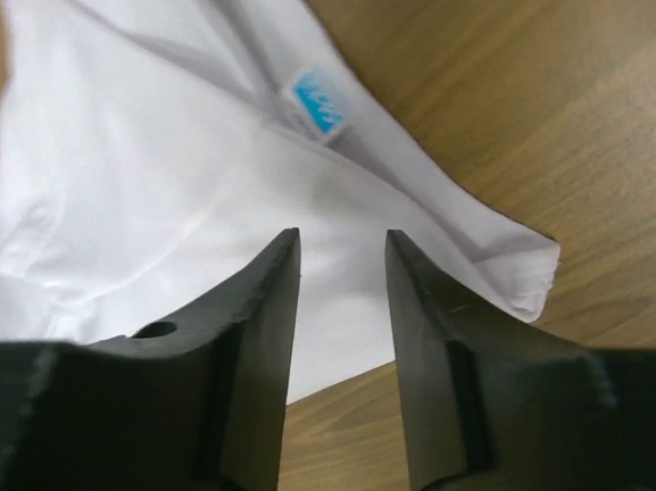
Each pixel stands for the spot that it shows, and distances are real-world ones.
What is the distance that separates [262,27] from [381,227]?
0.09 m

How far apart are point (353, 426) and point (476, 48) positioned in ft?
0.65

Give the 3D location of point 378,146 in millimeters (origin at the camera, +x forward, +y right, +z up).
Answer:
(158, 19, 38)

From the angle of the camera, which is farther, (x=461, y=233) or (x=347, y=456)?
(x=347, y=456)

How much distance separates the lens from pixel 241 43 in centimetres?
16.1

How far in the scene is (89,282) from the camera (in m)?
0.26

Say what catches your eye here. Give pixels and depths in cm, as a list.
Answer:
- blue-white tag (316, 105): 16.2 cm

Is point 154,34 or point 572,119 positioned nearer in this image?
point 572,119

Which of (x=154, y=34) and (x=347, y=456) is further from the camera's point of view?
(x=347, y=456)

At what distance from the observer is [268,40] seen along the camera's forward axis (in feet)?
0.52

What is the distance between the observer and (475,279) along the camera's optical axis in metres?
0.15

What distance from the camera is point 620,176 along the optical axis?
0.13 metres

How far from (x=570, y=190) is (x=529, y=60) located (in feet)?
0.14

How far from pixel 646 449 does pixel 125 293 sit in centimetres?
26.6

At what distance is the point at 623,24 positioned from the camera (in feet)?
0.38

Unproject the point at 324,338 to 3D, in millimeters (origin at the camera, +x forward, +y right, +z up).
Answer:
(218, -1, -45)

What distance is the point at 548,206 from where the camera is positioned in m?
0.14

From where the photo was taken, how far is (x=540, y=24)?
0.406 feet
